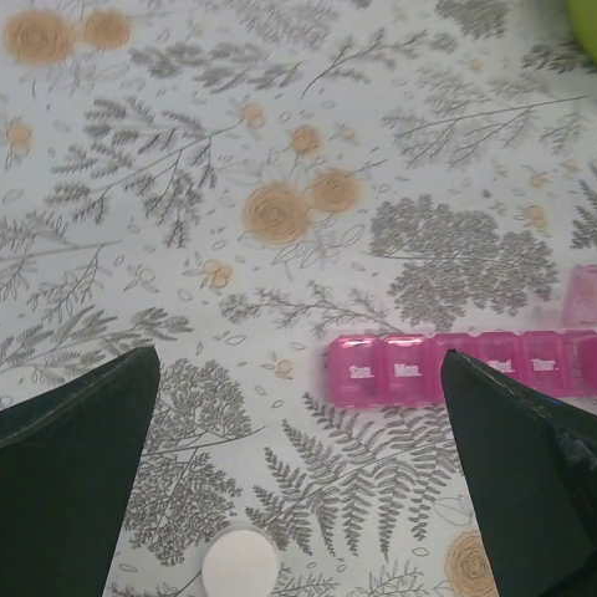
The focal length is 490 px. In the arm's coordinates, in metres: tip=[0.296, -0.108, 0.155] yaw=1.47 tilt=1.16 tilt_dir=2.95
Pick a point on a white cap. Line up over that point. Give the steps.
White cap: at (241, 560)
Where the gripper would land: (254, 396)
Gap right in the image ≈ -0.005 m
Gap up in the image ≈ -0.084 m
Image right, in the arm's axes = (cos(yaw), sin(yaw)) = (cos(1.47), sin(1.47)) = (0.101, 0.995)
Image up, in the arm's axes = (-sin(yaw), cos(yaw)) = (-0.995, 0.101)
Move = gap right · image right + gap up · image up = -0.005 · (0.101, 0.995) + (-0.084) · (-0.995, 0.101) = (0.083, -0.013) m
New position = tip + move = (0.296, -0.108) + (0.083, -0.013) = (0.379, -0.121) m
Length of the move = √(0.083² + (-0.013)²) = 0.084 m
Lined up before the move (within 0.02 m)? 0.084 ≥ 0.02, so no
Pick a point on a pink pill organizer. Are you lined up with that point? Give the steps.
Pink pill organizer: at (373, 370)
Where the gripper would land: (254, 396)
Gap right in the image ≈ 0.062 m
Gap up in the image ≈ 0.013 m
Image right, in the arm's axes = (cos(yaw), sin(yaw)) = (cos(1.47), sin(1.47)) = (0.101, 0.995)
Image up, in the arm's axes = (-sin(yaw), cos(yaw)) = (-0.995, 0.101)
Move = gap right · image right + gap up · image up = 0.062 · (0.101, 0.995) + 0.013 · (-0.995, 0.101) = (-0.007, 0.063) m
New position = tip + move = (0.296, -0.108) + (-0.007, 0.063) = (0.289, -0.045) m
Length of the move = √((-0.007)² + 0.063²) = 0.063 m
Lined up (within 0.02 m)? 0.063 ≥ 0.02, so no
